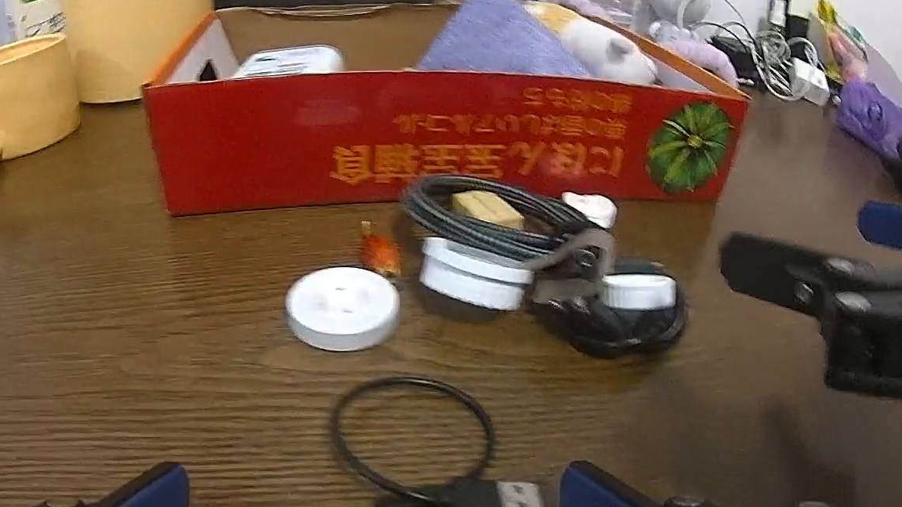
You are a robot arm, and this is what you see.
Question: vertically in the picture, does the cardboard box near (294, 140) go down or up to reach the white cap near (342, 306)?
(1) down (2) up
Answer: 1

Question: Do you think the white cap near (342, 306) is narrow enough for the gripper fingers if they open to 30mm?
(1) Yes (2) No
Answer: 2

